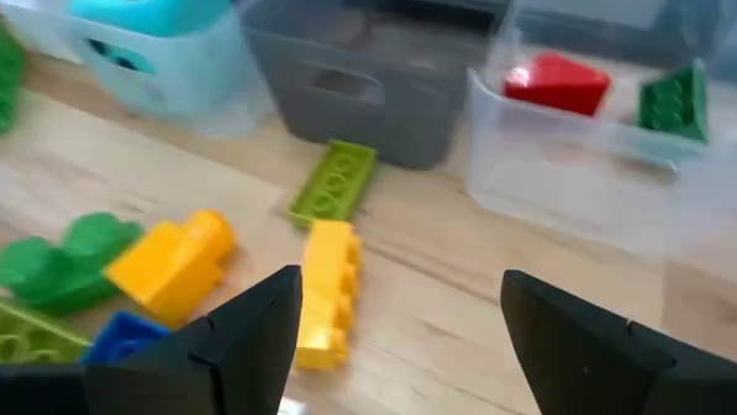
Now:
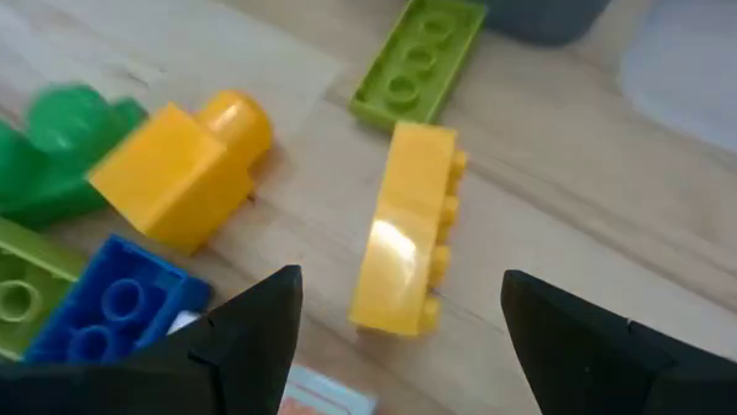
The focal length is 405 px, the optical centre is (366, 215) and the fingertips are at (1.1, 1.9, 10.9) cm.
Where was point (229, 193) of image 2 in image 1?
[204, 277]
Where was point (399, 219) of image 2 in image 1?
[315, 281]
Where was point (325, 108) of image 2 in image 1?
[271, 218]
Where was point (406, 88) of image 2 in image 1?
[326, 202]
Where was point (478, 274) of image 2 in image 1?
[378, 317]
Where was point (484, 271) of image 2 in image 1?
[384, 318]
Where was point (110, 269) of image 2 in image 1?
[117, 334]
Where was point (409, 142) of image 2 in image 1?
[321, 232]
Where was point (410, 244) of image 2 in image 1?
[322, 296]
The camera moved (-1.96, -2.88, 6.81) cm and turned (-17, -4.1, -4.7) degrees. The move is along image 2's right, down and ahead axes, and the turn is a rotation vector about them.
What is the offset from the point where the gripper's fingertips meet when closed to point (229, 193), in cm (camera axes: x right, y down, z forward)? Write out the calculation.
In image 1: (204, 277)
Lens distortion: small
Without the rotation = (204, 277) rotated by (17, 4.1, 4.7) degrees = (237, 144)
Disparity in y = 144 - 193 = -49 px
Pixels from centre = 144 - 215 = -71 px
Depth = (focal length * move down - pixels from centre * move ahead) / disparity = (405 * (-2.88) - (-71) * 6.81) / (-49) = (-1166.4 - (-483.51)) / (-49) = -682.89 / (-49) = 13.9 cm
Right of the camera = (x - centre x) * depth / focal length = (229 - 366) * 13.9 / 405 = -4.7 cm
Down from the camera = (y - centre y) * depth / focal length = (193 - 215) * 13.9 / 405 = -0.8 cm
From the fingertips = (right, down, depth) - fingertips = (-4.7, -0.8, 13.9) - (1.1, 1.9, 10.9) = (-5.8, -2.7, 3.0) cm
Would the fingertips close on that exact spot? no
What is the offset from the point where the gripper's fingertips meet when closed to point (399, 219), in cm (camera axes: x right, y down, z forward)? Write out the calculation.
In image 1: (315, 281)
Lens distortion: small
Without the rotation = (315, 281) rotated by (17, 4.1, 4.7) degrees = (344, 157)
Disparity in y = 157 - 219 = -62 px
Pixels from centre = 157 - 215 = -58 px
Depth = (focal length * move down - pixels from centre * move ahead) / disparity = (405 * (-2.88) - (-58) * 6.81) / (-62) = (-1166.4 - (-394.98)) / (-62) = -771.42 / (-62) = 12.4 cm
Right of the camera = (x - centre x) * depth / focal length = (399 - 366) * 12.4 / 405 = 1.0 cm
Down from the camera = (y - centre y) * depth / focal length = (219 - 215) * 12.4 / 405 = 0.1 cm
From the fingertips = (right, down, depth) - fingertips = (1.0, 0.1, 12.4) - (1.1, 1.9, 10.9) = (-0.1, -1.8, 1.5) cm
Would the fingertips close on that exact spot? no
